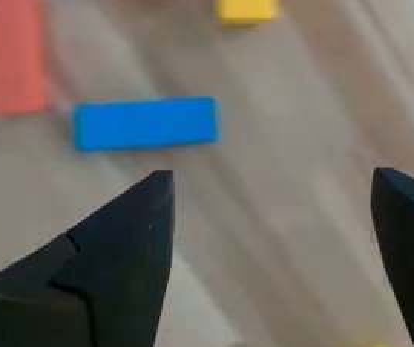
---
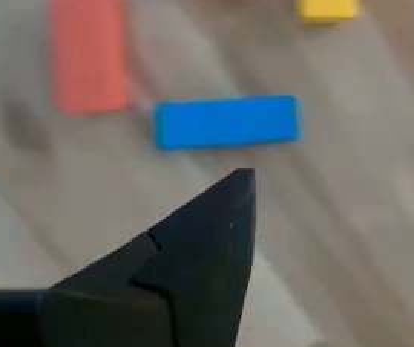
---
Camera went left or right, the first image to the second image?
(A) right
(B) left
(B) left
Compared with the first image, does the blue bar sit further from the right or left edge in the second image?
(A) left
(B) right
(A) left
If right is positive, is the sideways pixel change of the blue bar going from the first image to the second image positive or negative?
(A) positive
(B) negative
(A) positive
